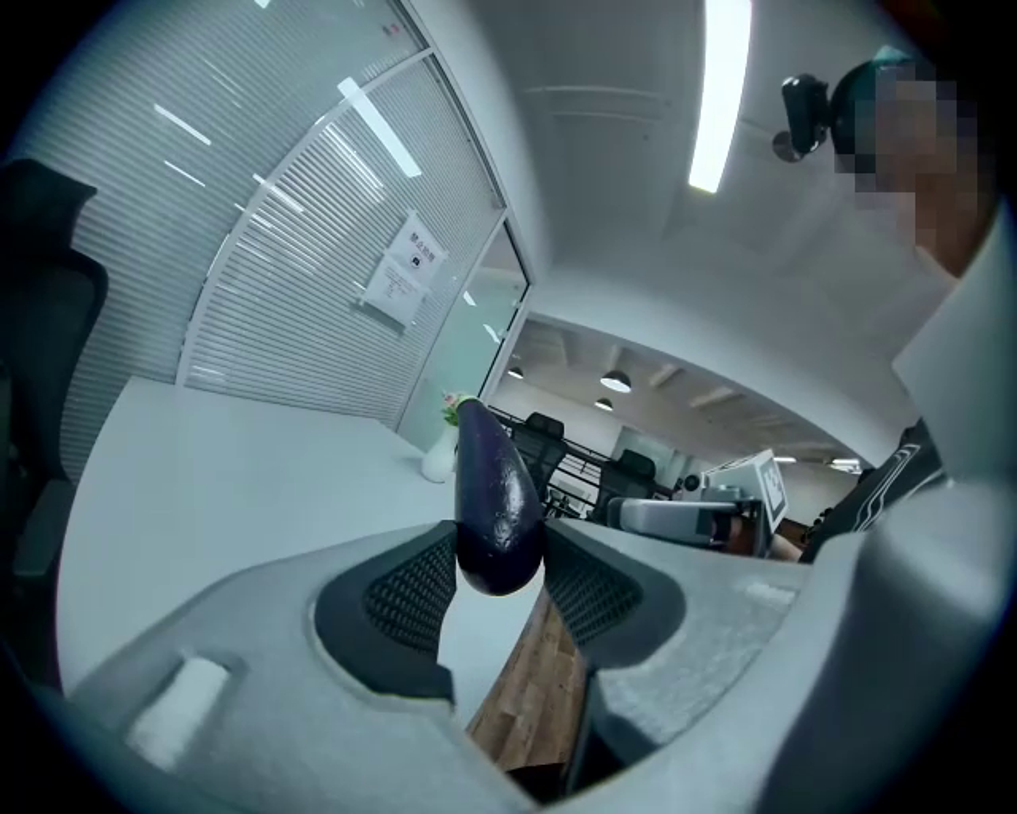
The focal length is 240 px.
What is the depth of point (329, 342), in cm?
86.3
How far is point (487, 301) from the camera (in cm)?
193.7
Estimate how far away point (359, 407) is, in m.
1.128
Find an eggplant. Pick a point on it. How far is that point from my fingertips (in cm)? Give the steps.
Where the fingertips would meet: at (523, 514), depth ≈ 11.0 cm
Eggplant: at (498, 506), depth ≈ 10.1 cm
Ahead = object depth - fingertip depth = 10.1 - 11.0 = -0.9 cm
Right of the fingertips ≈ -1.2 cm
Down from the fingertips ≈ -0.8 cm
Straight-line distance = sqrt(ahead^2 + right^2 + down^2) = sqrt((-0.9)^2 + (-1.2)^2 + (-0.8)^2) = 1.7 cm
